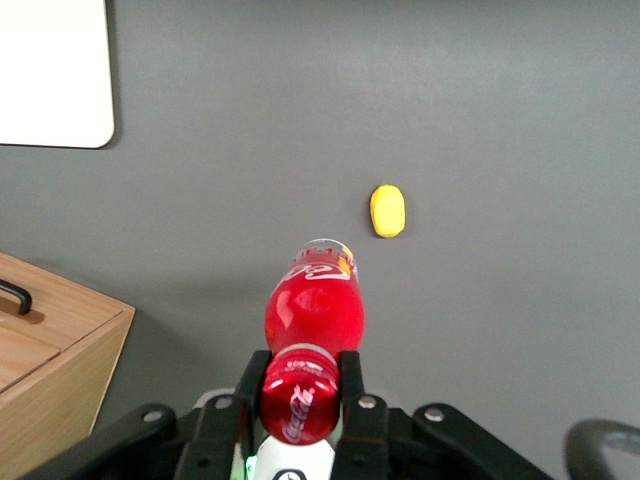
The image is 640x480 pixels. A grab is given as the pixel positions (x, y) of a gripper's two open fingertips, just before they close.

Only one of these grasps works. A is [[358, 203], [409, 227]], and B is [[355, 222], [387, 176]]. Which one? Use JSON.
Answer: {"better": "A", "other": "slips"}

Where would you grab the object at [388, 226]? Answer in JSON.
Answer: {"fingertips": [[363, 210], [407, 209]]}

